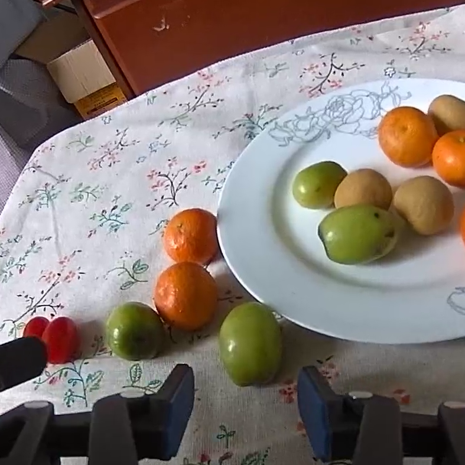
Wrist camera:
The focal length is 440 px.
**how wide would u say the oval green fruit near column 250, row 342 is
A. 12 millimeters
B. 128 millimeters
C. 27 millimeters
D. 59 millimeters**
C

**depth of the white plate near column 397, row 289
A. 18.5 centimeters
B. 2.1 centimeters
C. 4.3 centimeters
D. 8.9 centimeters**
A

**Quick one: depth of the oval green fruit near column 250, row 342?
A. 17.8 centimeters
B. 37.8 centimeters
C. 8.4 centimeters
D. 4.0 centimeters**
A

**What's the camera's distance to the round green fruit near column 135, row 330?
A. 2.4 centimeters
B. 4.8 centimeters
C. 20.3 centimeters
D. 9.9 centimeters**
C

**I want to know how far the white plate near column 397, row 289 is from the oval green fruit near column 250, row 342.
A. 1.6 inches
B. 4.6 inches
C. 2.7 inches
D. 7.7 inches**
C

